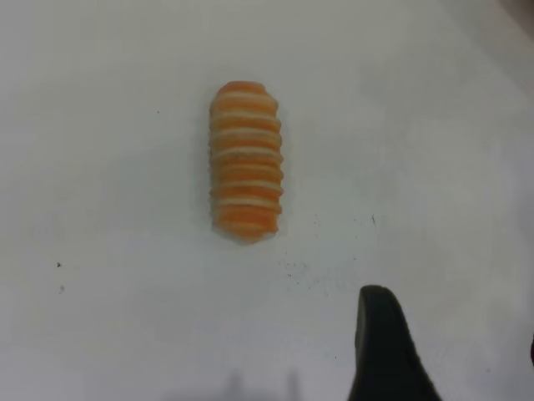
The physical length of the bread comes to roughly 0.136 m.
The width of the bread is 0.059 m.
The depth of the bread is 0.401 m.
